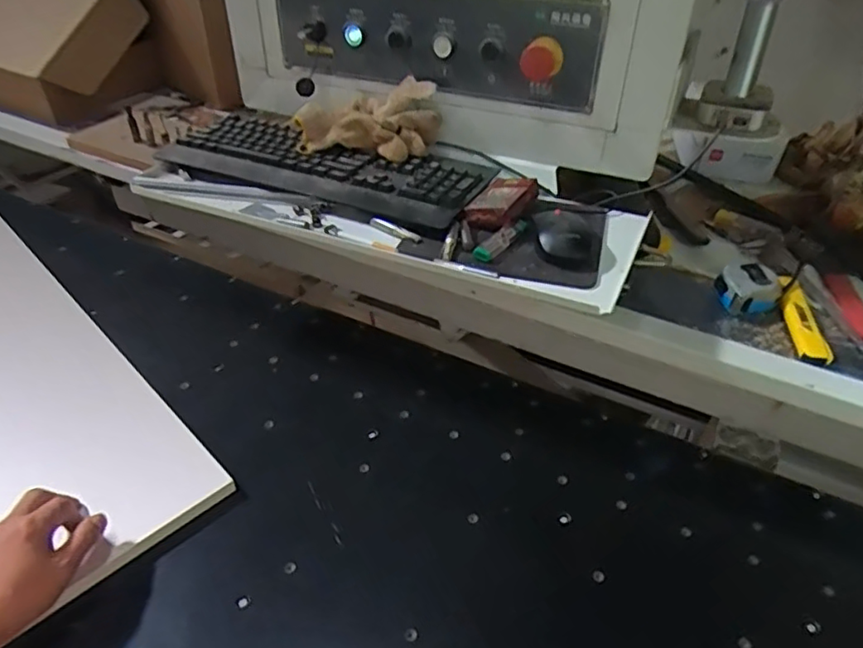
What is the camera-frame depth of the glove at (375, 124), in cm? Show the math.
Opposite edges: (297, 147), (439, 110)
Physical size across the view ≈ 19.5 cm
Apparent size = √((439 - 297)² + (147 - 110)²) = 147 px
Focal length ≈ 610 px
Distance from the camera = focal length × physical size / apparent size = 610 × 19.5 / 147 = 80.9 cm
